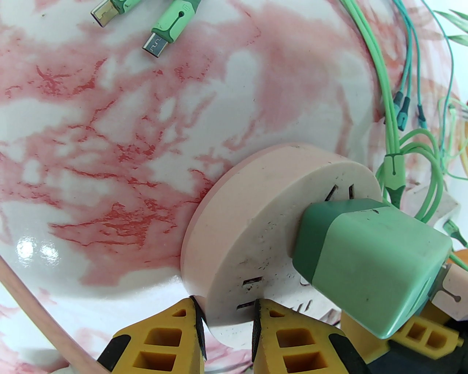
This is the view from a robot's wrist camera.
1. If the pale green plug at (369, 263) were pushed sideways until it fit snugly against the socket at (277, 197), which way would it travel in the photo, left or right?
Left
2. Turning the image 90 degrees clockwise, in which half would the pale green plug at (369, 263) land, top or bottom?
Bottom
